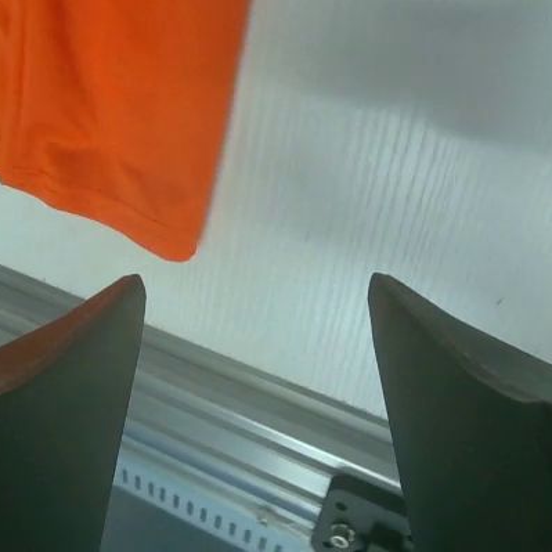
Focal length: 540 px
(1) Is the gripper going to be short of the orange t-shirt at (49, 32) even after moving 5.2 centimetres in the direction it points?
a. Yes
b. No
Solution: a.
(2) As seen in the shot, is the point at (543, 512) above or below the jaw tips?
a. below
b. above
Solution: a.
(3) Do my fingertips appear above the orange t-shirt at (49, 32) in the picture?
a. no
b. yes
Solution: a.
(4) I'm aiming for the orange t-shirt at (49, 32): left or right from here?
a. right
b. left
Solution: b.
